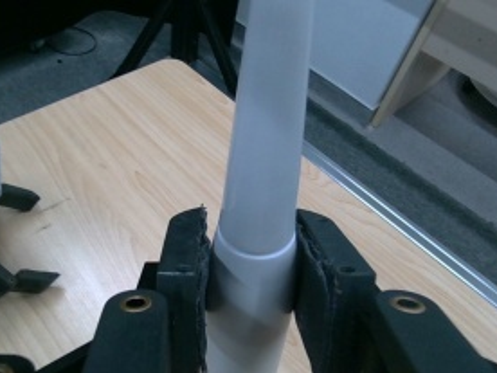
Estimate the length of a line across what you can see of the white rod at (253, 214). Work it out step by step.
Physical span ~ 1.6 cm
Endpoints: (220, 212), (294, 218)
Apparent span = sqrt((294 - 220)**2 + (218 - 212)**2) = 74 px
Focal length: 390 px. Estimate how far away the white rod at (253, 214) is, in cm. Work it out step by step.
Distance = focal length * physical span / apparent span = 390 * 1.6 / 74 = 8.4 cm
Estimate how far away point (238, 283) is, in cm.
8.9
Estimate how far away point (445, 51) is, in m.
1.151
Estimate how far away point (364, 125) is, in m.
1.454
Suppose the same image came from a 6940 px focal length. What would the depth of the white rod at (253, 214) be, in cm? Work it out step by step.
Distance = focal length * physical span / apparent span = 6940 * 1.6 / 74 = 150.1 cm
